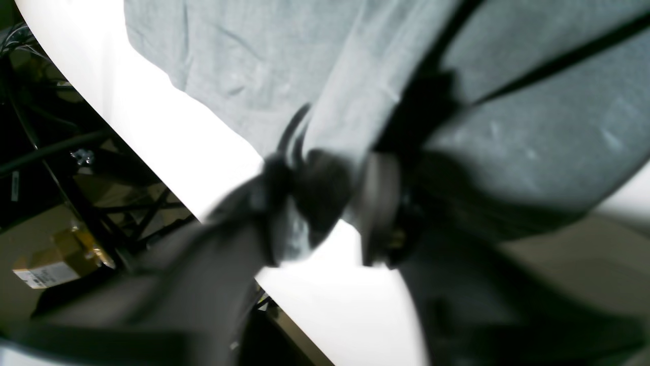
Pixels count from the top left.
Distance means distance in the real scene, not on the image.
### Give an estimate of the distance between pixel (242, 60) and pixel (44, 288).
Approx. 113.2 centimetres

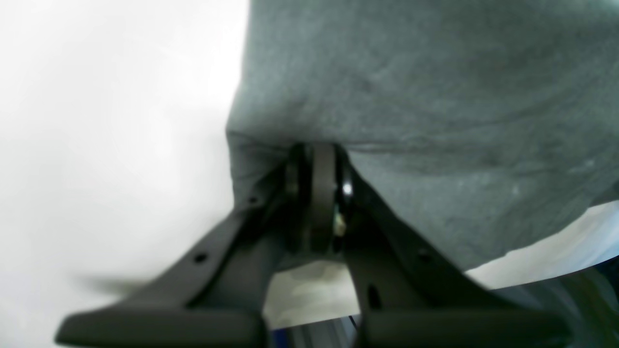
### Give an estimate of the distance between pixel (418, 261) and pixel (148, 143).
Approx. 10.1 centimetres

